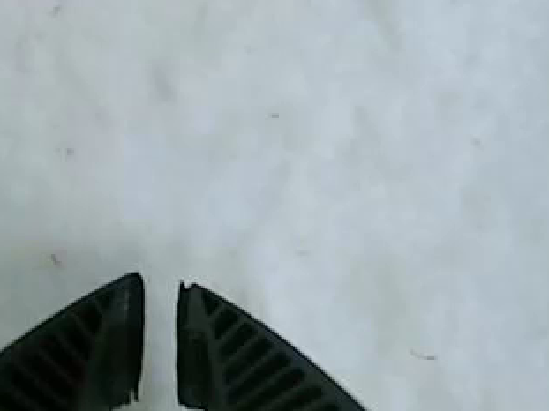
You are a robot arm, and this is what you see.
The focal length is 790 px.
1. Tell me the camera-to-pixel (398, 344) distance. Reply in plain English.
It's about 5.7 inches away.
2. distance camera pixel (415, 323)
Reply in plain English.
Depth: 5.7 inches.
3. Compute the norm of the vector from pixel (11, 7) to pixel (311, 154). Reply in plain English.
Somewhere around 2.4 inches.
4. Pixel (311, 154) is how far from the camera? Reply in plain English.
Its depth is about 5.7 inches.
